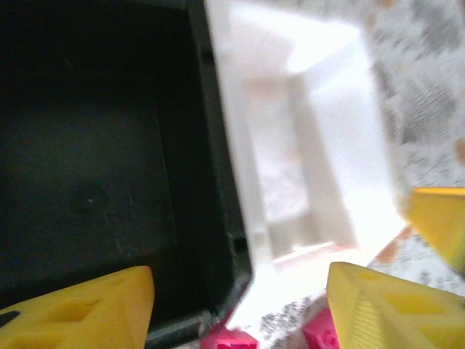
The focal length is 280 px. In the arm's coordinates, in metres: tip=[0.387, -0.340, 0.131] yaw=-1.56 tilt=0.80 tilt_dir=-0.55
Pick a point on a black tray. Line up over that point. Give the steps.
Black tray: pixel (117, 174)
Going straight down, the gripper lands at: (162, 257)
Error right in the image: about -0.031 m
Error up in the image: about 0.052 m
Image right, in the arm's axes = (cos(yaw), sin(yaw)) = (cos(-1.56), sin(-1.56)) = (0.011, -1.000)
Image up, in the arm's axes = (-sin(yaw), cos(yaw)) = (1.000, 0.011)
Move = error right * image right + error up * image up = -0.031 * (0.011, -1.000) + 0.052 * (1.000, 0.011) = (0.052, 0.032) m
Goal = tip + move = (0.387, -0.340) + (0.052, 0.032) = (0.439, -0.308) m
Length of the move = sqrt(0.052^2 + 0.032^2) = 0.061 m
Lined up before moving (within 0.02 m)? 0.061 >= 0.02, so no
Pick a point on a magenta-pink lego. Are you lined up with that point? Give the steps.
Magenta-pink lego: pixel (320, 334)
Going straight down, the gripper lands at: (162, 257)
Error right in the image: about 0.120 m
Error up in the image: about -0.061 m
Image right, in the arm's axes = (cos(yaw), sin(yaw)) = (cos(-1.56), sin(-1.56)) = (0.011, -1.000)
Image up, in the arm's axes = (-sin(yaw), cos(yaw)) = (1.000, 0.011)
Move = error right * image right + error up * image up = 0.120 * (0.011, -1.000) + (-0.061) * (1.000, 0.011) = (-0.060, -0.121) m
Goal = tip + move = (0.387, -0.340) + (-0.060, -0.121) = (0.327, -0.461) m
Length of the move = sqrt((-0.060)^2 + (-0.121)^2) = 0.135 m
Lined up (within 0.02 m)? 0.135 >= 0.02, so no
